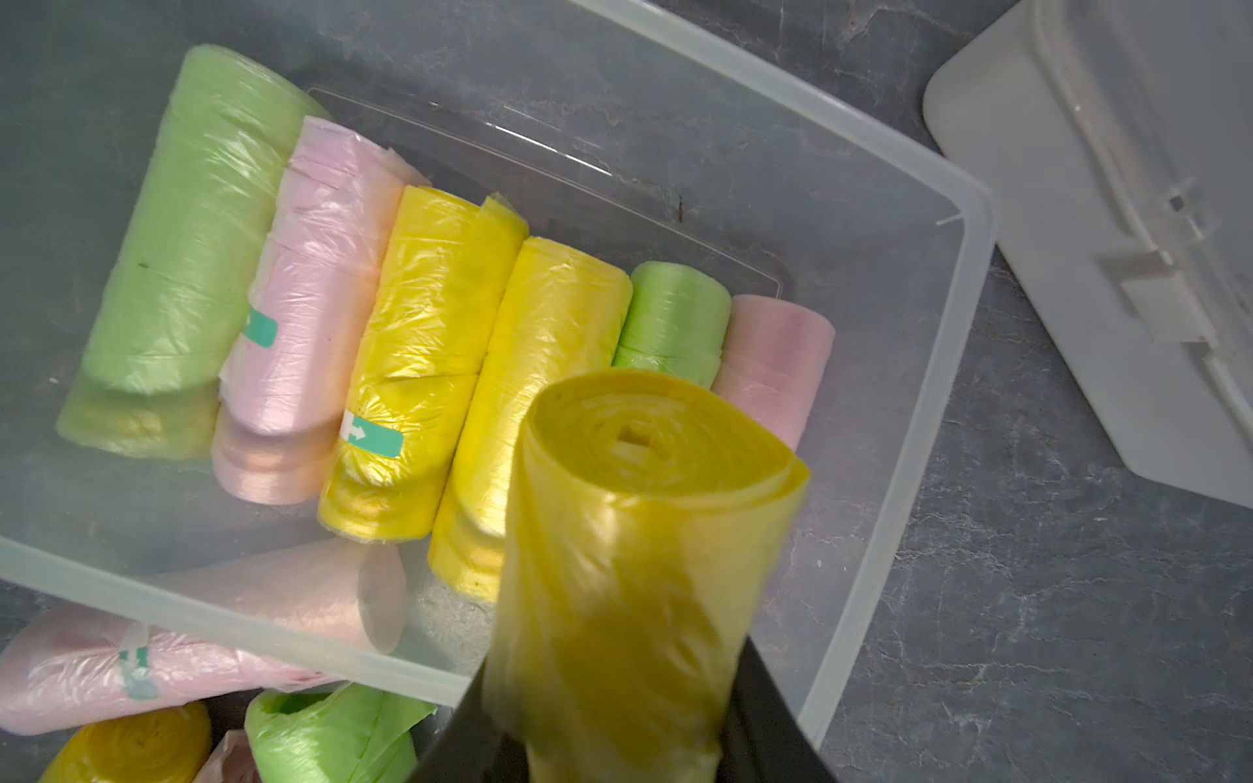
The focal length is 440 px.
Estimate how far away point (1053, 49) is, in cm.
16.8
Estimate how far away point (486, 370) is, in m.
0.172
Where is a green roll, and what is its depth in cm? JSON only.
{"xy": [141, 406], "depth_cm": 16.0}
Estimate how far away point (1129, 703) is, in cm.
27.2
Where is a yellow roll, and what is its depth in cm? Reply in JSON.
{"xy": [568, 295], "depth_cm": 16.5}
